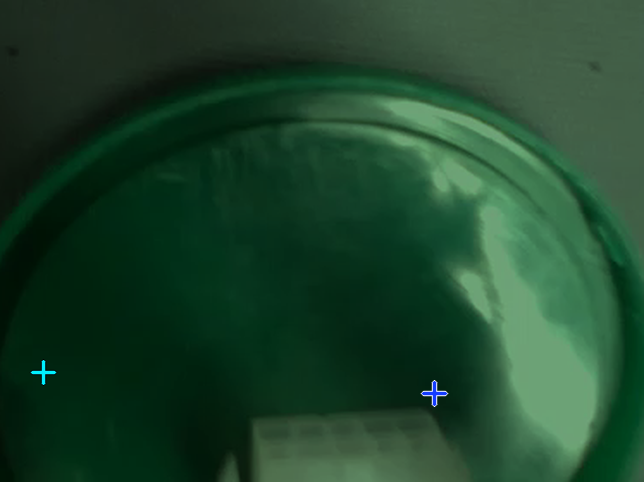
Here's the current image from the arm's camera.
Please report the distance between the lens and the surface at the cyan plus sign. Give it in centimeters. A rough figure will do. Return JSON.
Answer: {"estimate_cm": 13}
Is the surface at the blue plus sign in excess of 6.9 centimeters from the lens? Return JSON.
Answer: {"estimate": true}
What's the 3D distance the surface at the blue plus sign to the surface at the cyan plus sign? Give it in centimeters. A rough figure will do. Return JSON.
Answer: {"estimate_cm": 5}
